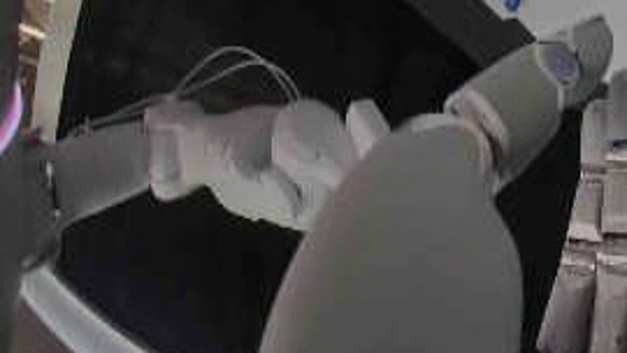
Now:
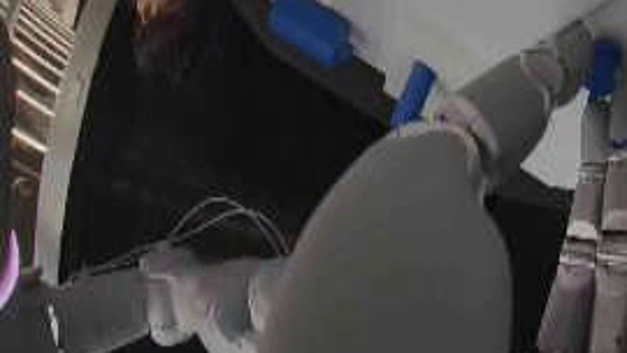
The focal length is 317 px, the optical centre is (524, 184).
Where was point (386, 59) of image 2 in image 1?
out of view
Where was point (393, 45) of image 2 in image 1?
out of view
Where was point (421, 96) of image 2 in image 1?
out of view
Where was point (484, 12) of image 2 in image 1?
out of view
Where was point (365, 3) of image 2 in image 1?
out of view
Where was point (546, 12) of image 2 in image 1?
out of view
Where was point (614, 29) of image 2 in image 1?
out of view
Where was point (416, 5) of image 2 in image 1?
out of view
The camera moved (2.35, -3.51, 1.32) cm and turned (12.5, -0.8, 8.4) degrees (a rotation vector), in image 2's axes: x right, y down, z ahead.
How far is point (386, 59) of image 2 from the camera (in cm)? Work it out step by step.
In image 1: out of view, so can't triangulate
Depth by eye ≈ 23.9 cm
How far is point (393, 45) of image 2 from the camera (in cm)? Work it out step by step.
In image 1: out of view, so can't triangulate
Depth by eye ≈ 20.7 cm
